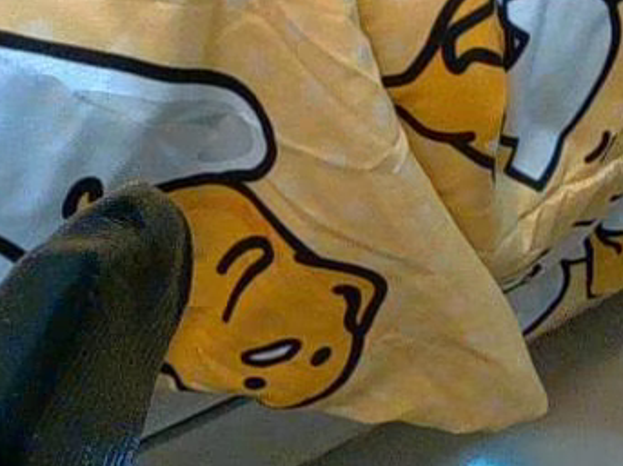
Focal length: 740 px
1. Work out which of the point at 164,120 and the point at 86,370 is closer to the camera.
The nearer one is the point at 86,370.
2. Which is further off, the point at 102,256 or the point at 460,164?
It's the point at 460,164.
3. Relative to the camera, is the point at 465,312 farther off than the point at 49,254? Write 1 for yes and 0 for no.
1
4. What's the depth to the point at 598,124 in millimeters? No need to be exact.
It's roughly 424 mm from the lens.
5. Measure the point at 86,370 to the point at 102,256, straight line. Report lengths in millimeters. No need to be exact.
roughly 13 mm
